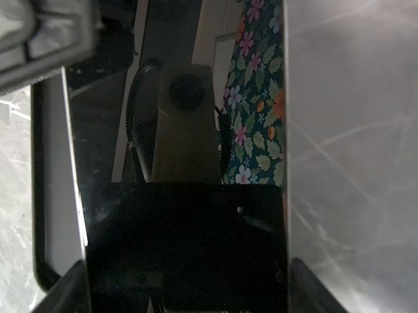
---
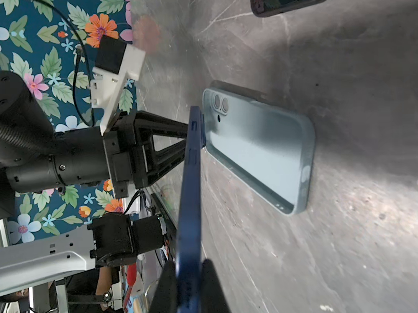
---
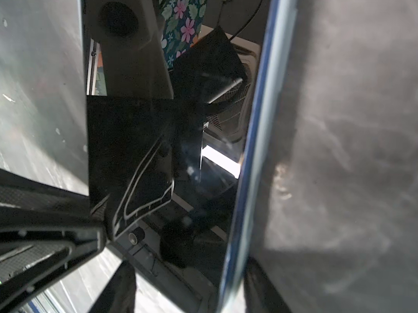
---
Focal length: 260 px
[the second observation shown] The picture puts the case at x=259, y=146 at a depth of 23.1 centimetres.
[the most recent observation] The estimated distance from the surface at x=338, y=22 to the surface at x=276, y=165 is 4.0 centimetres.
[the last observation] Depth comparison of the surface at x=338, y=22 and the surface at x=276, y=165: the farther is the surface at x=276, y=165.
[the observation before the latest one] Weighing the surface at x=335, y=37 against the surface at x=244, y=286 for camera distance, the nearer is the surface at x=335, y=37.
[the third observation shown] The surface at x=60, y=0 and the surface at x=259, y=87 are 10.4 centimetres apart.
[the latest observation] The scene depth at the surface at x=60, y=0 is 10.7 centimetres.
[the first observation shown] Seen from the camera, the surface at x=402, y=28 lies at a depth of 9.7 centimetres.
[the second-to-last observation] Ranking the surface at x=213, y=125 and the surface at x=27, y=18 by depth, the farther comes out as the surface at x=27, y=18.
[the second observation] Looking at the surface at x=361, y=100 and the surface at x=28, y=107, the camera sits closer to the surface at x=361, y=100.
